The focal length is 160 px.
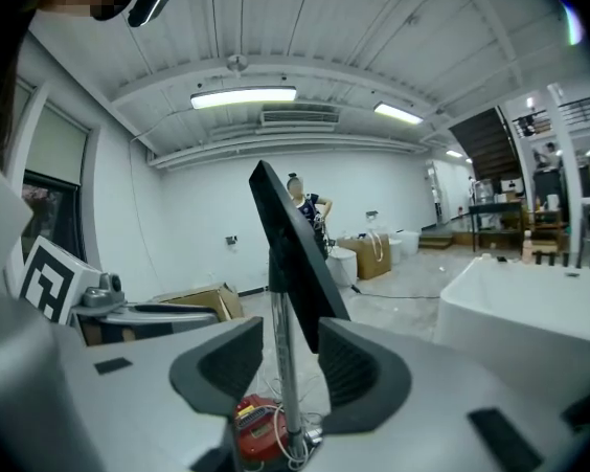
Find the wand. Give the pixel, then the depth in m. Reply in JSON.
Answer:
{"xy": [282, 372], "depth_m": 0.218}

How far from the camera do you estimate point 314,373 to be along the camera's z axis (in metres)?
0.904

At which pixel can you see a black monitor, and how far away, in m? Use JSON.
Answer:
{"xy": [289, 252], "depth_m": 0.175}

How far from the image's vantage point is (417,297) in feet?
4.819

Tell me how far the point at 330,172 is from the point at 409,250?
7.565ft

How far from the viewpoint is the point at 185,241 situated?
2318mm

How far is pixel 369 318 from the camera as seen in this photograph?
139.0cm

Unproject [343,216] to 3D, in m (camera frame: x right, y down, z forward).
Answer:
(0.967, -0.396, 3.057)

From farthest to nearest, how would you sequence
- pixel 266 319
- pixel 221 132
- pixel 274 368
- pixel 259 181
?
1. pixel 221 132
2. pixel 266 319
3. pixel 274 368
4. pixel 259 181

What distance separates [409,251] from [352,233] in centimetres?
130.2

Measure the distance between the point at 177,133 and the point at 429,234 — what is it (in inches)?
216.34

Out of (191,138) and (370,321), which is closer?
(370,321)

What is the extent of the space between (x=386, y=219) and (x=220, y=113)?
3.785m

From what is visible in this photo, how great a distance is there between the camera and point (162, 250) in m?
1.993

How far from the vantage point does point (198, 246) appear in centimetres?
237.2

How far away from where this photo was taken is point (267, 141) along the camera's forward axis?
236.6 cm

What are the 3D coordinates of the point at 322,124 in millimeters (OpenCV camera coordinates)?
(465, -1860, 2294)

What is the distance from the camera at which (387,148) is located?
10.771 feet

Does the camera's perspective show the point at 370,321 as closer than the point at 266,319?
Yes
